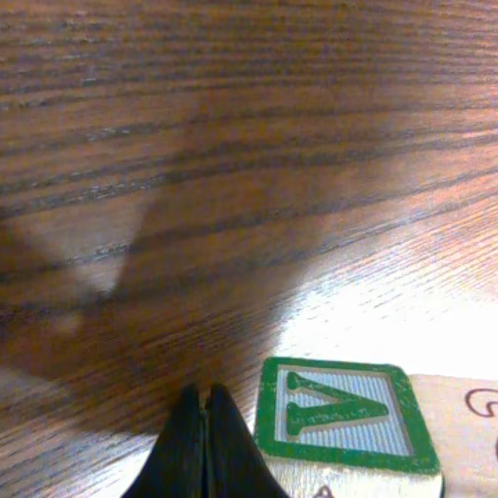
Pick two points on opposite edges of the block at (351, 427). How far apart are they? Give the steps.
True size ≈ 3.0 cm
Edges: (256, 427), (425, 427)
Size in the image = 425 - 256 = 169 px
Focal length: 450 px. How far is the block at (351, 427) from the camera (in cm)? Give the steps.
Distance from the camera = focal length * true size / size in the image = 450 * 3.0 / 169 = 8.0 cm
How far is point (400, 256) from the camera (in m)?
0.130
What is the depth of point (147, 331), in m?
0.085
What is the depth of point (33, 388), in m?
0.075
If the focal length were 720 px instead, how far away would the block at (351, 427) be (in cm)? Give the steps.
Distance from the camera = focal length * true size / size in the image = 720 * 3.0 / 169 = 12.8 cm
